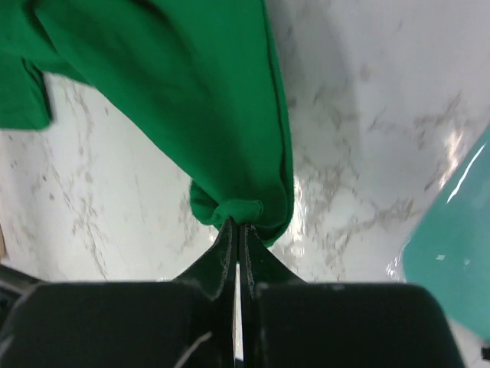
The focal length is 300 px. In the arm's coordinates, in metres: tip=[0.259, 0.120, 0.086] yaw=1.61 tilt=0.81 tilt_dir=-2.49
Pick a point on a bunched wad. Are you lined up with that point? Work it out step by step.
Bunched wad: pixel (238, 208)
Going straight down, the gripper lands at: (276, 204)
Offset right in the picture: about -0.002 m
Offset up in the picture: about 0.008 m
Picture right, in the arm's axes = (cos(yaw), sin(yaw)) = (cos(1.61), sin(1.61)) = (-0.039, 0.999)
Picture up, in the arm's axes = (-sin(yaw), cos(yaw)) = (-0.999, -0.039)
Move = offset right * picture right + offset up * picture up = -0.002 * (-0.039, 0.999) + 0.008 * (-0.999, -0.039) = (-0.008, -0.002) m
Goal = tip + move = (0.259, 0.120) + (-0.008, -0.002) = (0.251, 0.118) m
Length of the move = sqrt((-0.008)^2 + (-0.002)^2) = 0.008 m
Lined up (within 0.02 m)? 0.008 < 0.02, so yes
